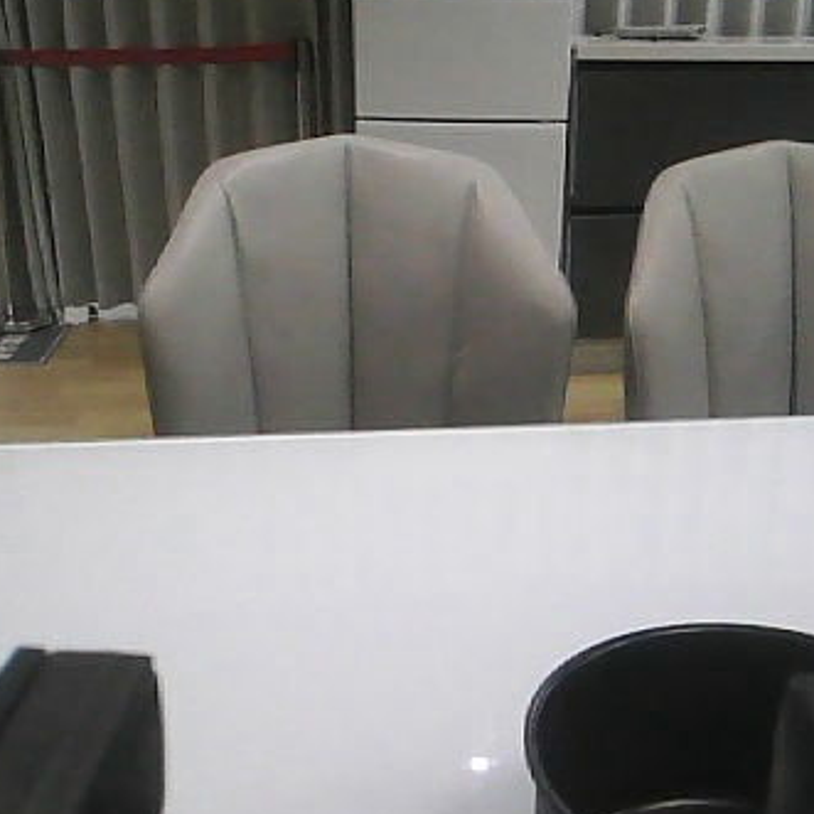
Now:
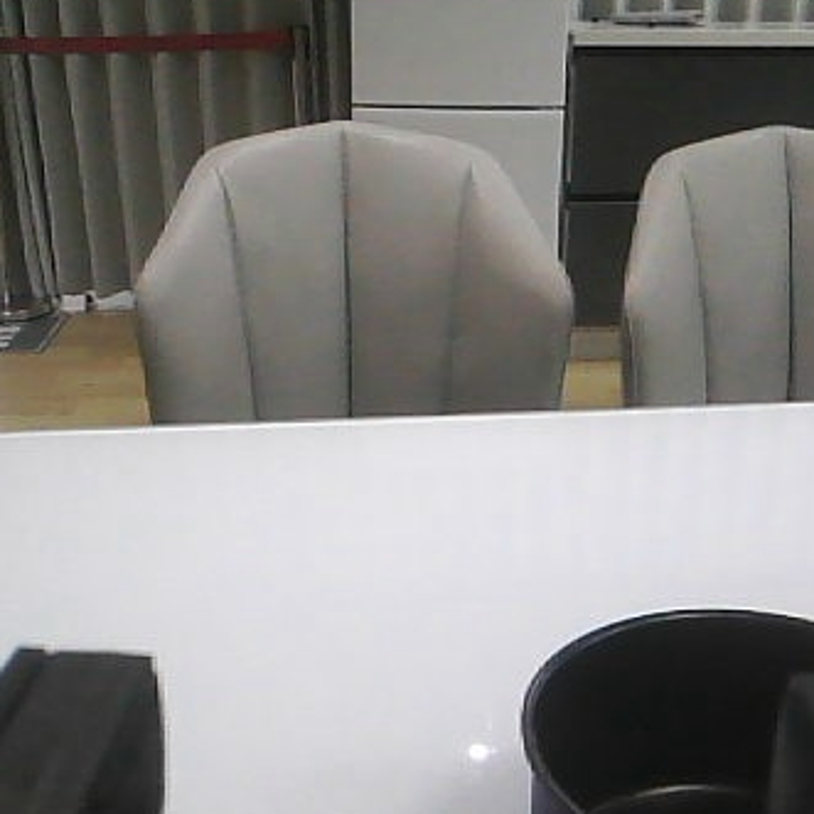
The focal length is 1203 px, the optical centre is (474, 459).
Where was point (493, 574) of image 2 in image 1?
[495, 586]
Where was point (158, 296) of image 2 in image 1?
[161, 308]
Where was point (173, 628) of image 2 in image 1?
[174, 637]
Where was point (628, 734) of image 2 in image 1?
[630, 747]
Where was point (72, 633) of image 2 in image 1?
[72, 637]
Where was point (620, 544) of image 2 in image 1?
[623, 557]
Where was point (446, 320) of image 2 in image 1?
[449, 333]
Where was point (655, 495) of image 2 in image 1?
[657, 508]
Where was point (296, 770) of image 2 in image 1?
[298, 783]
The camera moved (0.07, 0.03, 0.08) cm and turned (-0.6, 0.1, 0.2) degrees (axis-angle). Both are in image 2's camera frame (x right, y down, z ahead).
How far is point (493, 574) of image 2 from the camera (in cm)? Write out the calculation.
Match in image 1: (495, 586)
Lens distortion: small
With the camera's turn undone = (495, 586) rotated by (0.6, -0.1, -0.2) degrees = (493, 573)
Disparity in y = 573 - 574 = -1 px, too small to triangulate
Depth ≈ 72.0 cm
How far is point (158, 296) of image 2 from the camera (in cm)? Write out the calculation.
Match in image 1: (161, 308)
Lens distortion: small
With the camera's turn undone = (161, 308) rotated by (0.6, -0.1, -0.2) degrees = (158, 296)
Disparity in x = 158 - 158 = 0 px, too small to triangulate
Depth ≈ 126.9 cm
